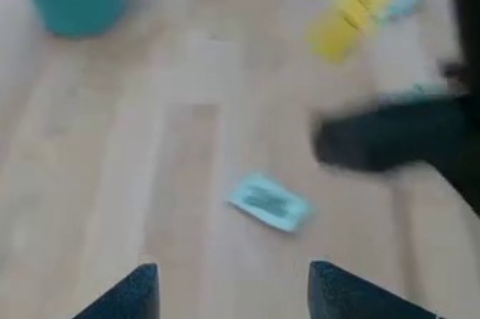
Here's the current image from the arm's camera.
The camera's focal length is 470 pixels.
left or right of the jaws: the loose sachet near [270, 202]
right
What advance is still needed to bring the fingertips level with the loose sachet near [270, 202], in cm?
24.2 cm
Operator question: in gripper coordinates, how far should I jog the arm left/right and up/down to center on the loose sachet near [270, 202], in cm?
right by 5.3 cm and down by 7.2 cm
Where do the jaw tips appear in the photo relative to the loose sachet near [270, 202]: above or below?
below
